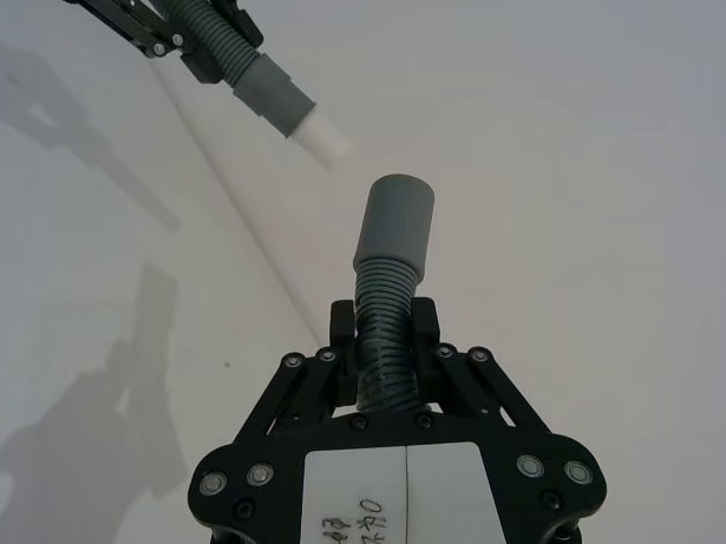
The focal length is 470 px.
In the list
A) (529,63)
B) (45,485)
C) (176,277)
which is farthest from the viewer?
(529,63)

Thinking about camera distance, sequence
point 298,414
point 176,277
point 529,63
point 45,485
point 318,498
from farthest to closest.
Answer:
point 529,63 → point 176,277 → point 45,485 → point 298,414 → point 318,498

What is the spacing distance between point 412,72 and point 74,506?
1.352 feet

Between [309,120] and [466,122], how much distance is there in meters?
0.263

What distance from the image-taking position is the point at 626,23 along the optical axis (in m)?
0.420

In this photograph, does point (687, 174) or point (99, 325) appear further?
point (687, 174)

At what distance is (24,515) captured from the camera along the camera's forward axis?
176 millimetres

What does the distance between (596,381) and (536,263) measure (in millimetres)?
123

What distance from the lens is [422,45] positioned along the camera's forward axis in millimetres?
431

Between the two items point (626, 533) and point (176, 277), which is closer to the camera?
point (176, 277)

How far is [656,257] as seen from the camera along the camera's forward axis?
0.428 meters

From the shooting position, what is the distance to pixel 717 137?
429 mm

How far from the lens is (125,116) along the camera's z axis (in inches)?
13.33

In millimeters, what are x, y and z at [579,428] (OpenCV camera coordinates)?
(207, 150, 441)

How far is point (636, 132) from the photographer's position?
43.4cm

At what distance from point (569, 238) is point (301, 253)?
9.98 inches

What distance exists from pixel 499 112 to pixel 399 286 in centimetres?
32.7

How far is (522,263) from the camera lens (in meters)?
0.435

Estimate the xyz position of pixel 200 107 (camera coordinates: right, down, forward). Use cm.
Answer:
(-15.4, -15.5, 43.4)

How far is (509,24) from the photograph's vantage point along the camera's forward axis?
0.423 meters

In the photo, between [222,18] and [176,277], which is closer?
[222,18]

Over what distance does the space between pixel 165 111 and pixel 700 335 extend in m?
0.508

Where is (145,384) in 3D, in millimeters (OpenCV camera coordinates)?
(-115, 59, 245)
